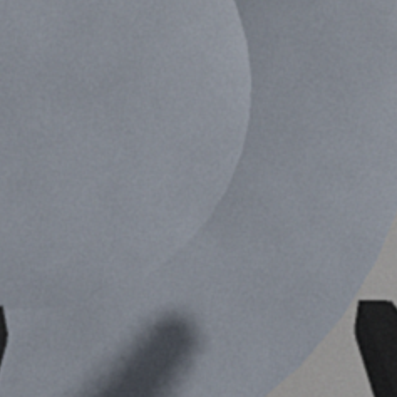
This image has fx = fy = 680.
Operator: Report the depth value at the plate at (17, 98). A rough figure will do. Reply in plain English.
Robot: Maybe 17 cm.
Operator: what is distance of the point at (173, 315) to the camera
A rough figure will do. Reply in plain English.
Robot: It's about 18 cm away.
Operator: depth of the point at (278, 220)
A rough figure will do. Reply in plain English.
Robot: Close to 18 cm.
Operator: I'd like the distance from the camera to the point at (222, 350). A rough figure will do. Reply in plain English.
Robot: 18 cm from the camera.
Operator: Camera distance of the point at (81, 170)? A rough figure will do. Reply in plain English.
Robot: That's 18 cm.
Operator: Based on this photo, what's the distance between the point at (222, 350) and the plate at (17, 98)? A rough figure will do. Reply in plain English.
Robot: Roughly 9 cm in a straight line.
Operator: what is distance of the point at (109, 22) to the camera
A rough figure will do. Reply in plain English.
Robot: About 17 cm.
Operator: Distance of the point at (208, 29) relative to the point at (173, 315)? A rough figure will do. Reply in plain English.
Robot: The distance is about 8 cm.
